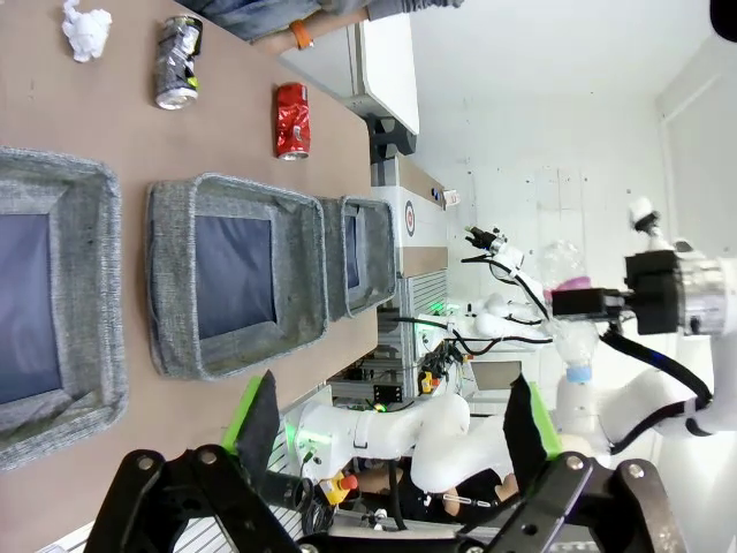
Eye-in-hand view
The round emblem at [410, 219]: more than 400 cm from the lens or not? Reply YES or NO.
NO.
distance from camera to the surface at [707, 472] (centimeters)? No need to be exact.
About 197 cm.
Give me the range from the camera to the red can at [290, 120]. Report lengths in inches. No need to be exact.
About 25 in.
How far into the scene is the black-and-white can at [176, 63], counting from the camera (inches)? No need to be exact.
About 16 in.
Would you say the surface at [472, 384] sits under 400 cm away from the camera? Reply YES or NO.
YES.
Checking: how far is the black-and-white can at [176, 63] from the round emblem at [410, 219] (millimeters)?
About 1767 mm.
